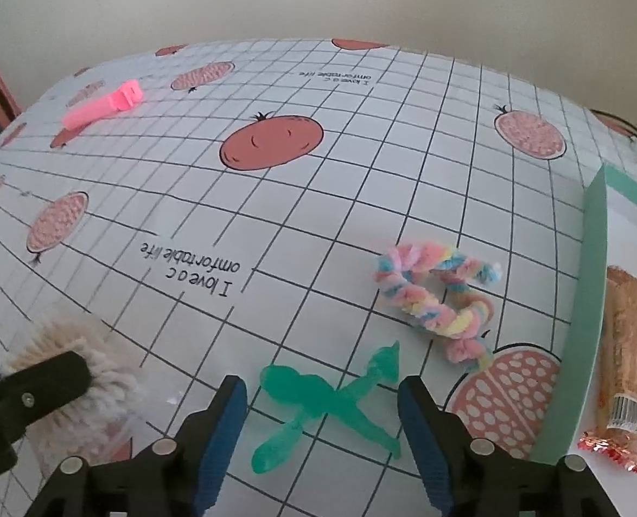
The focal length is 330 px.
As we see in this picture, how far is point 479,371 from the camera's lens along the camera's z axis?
0.410 feet

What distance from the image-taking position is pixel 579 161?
22.2 centimetres

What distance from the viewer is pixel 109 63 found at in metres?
0.423

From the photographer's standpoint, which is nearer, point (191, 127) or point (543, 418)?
point (543, 418)

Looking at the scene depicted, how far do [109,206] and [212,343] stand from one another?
0.461 feet

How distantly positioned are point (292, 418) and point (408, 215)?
12.7 cm

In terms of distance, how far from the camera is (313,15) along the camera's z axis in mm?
350

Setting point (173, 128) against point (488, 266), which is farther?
point (173, 128)

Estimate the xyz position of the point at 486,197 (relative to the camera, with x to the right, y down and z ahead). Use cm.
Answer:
(10.6, -4.1, 19.1)

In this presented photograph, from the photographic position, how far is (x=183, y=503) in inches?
2.20

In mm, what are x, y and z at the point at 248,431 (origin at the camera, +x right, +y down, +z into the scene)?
(-30, 72, 125)

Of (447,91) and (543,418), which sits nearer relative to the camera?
(543,418)

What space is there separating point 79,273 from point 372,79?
30.4 centimetres

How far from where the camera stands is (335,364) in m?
0.142

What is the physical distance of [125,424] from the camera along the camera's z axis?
0.403ft

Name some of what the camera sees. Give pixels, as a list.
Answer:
- wrapped snack bar (631,352)

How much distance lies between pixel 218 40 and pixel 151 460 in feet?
1.695

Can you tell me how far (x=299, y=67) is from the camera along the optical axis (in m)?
0.316
